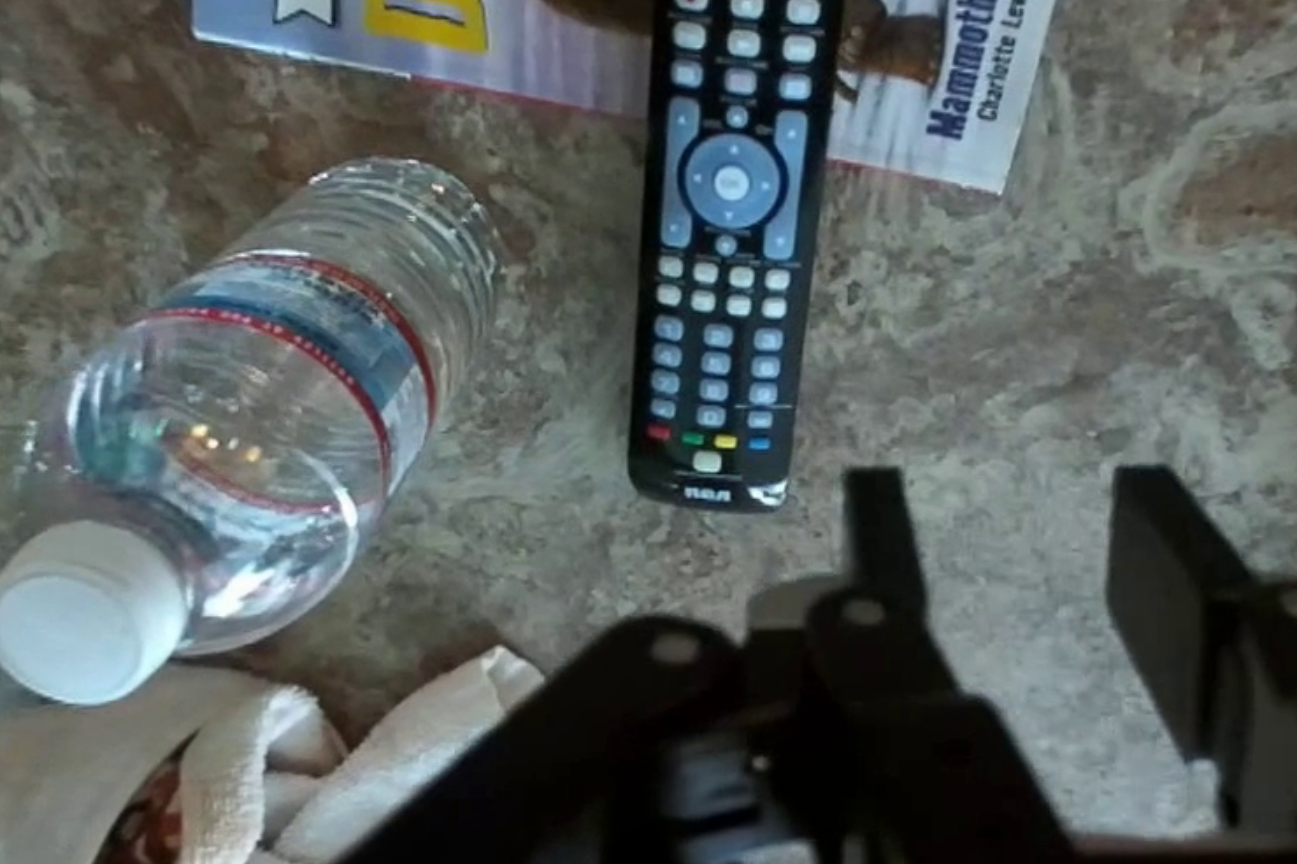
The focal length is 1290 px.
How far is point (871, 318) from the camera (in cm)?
39.2
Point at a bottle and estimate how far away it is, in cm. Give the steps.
Position in the image: (227, 441)
Opposite edges: (144, 314), (346, 567)
Apparent span = √((346 - 144)² + (567 - 314)²) = 324 px
Physical span ≈ 6.5 cm
Depth = focal length × physical span / apparent span = 1290 × 6.5 / 324 = 25.9 cm
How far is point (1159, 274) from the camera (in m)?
0.385
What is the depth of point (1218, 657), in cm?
13.3
